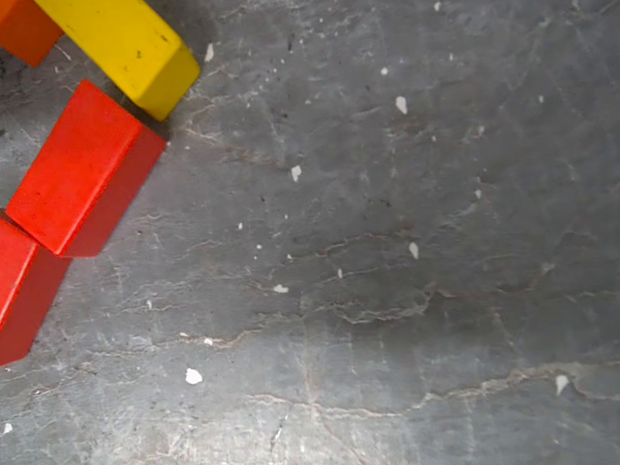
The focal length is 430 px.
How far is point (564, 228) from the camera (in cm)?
17.5
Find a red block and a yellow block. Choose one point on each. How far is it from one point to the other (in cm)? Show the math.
Red block: pixel (99, 154), depth ~ 16.6 cm
Yellow block: pixel (103, 16), depth ~ 16.3 cm
Gap in the image plane ~ 4.8 cm
Depth gap = 16.6 - 16.3 = 0.3 cm
Total distance = sqrt(gap in the image plane**2 + depth gap**2) = sqrt(4.8**2 + 0.3**2) = 4.8 cm
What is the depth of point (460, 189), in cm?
17.9
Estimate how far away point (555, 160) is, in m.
0.174
